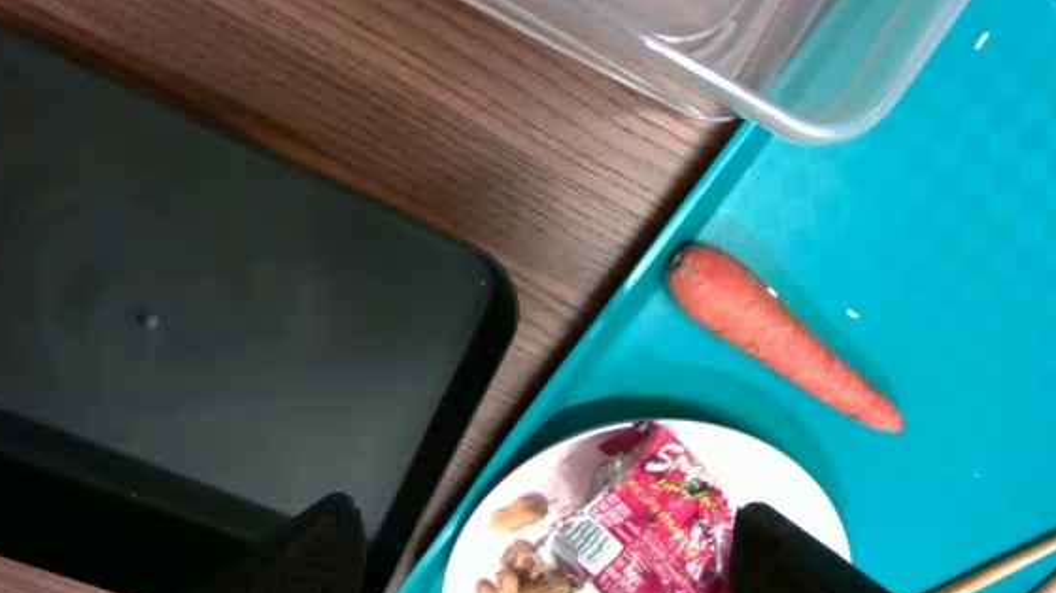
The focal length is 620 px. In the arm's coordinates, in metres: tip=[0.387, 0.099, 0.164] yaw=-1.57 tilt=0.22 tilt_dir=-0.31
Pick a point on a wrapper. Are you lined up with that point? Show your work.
Wrapper: at (643, 533)
Where the gripper would land: (520, 294)
Gap right in the image ~ 0.053 m
Gap up in the image ~ -0.103 m
Image right, in the arm's axes = (cos(yaw), sin(yaw)) = (cos(-1.57), sin(-1.57)) = (0.001, -1.000)
Image up, in the arm's axes = (-sin(yaw), cos(yaw)) = (1.000, 0.001)
Move = gap right * image right + gap up * image up = 0.053 * (0.001, -1.000) + (-0.103) * (1.000, 0.001) = (-0.103, -0.053) m
New position = tip + move = (0.387, 0.099) + (-0.103, -0.053) = (0.284, 0.046) m
Length of the move = sqrt((-0.103)**2 + (-0.053)**2) = 0.116 m
Lined up (within 0.02 m)? 0.116 >= 0.02, so no
